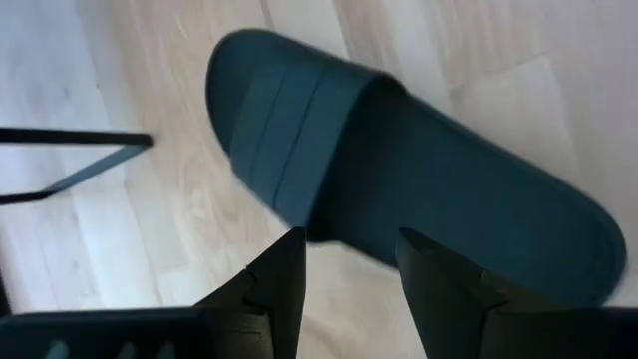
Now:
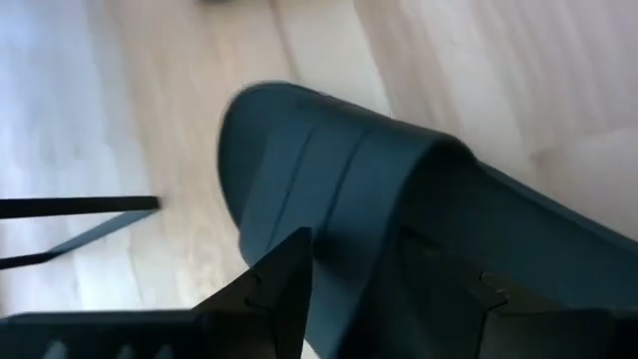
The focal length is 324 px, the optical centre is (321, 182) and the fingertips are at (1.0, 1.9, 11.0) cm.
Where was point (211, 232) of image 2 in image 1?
[202, 166]
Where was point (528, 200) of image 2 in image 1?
[455, 131]
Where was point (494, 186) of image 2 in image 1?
[425, 117]
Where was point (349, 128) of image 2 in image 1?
[312, 65]
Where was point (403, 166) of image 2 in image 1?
[348, 99]
